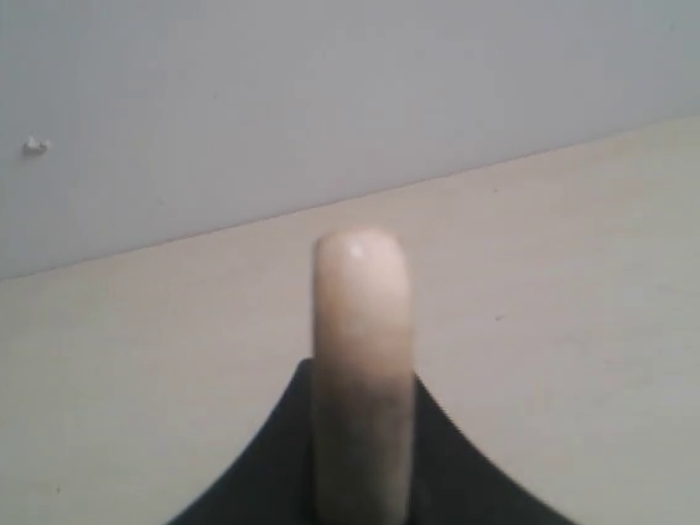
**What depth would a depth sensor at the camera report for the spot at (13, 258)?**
Approx. 62cm.

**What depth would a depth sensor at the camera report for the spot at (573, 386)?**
Approx. 33cm.

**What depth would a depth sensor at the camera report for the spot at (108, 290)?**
Approx. 55cm.

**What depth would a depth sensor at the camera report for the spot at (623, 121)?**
Approx. 52cm.

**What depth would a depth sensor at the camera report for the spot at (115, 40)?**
Approx. 49cm.

